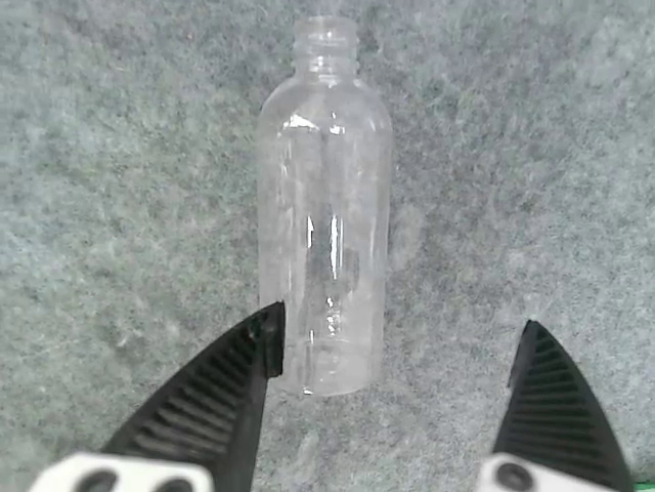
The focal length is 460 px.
Is the surface at (569, 138) out past 0.32 m from the camera? Yes or no?
=> No.
Need depth of the surface at (596, 24) from the camera.
=> 0.172 m.
What's the z-distance of the surface at (370, 344) from the camera?
=> 0.172 m.
Is the surface at (281, 263) further back in the scene than the surface at (595, 262)? Yes or no?
=> No.
What's the depth of the surface at (456, 257) in this frame?
=> 0.185 m.
